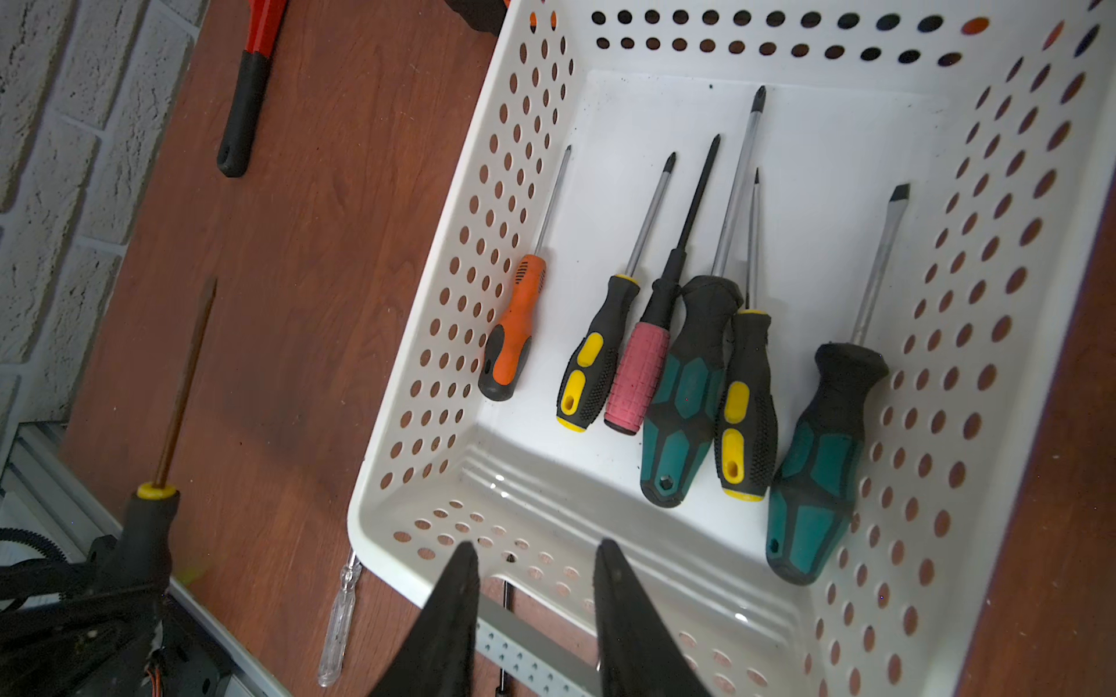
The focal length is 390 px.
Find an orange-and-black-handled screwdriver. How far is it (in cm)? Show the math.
Position in the image: (509, 340)
Edge pixels: (491, 399), (571, 146)
Span in the image = sqrt((571 - 491)^2 + (399 - 146)^2) = 265 px
True span: about 15.8 cm
Depth = focal length * true span / span in the image = 390 * 15.8 / 265 = 23.3 cm
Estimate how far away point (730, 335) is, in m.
0.201
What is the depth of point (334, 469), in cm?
28.9
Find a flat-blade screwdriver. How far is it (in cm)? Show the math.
Position in the image: (590, 369)
Edge pixels: (570, 428), (670, 155)
Span in the image = sqrt((670 - 570)^2 + (428 - 155)^2) = 291 px
True span: about 15.7 cm
Depth = focal length * true span / span in the image = 390 * 15.7 / 291 = 21.0 cm
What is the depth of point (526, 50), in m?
0.194
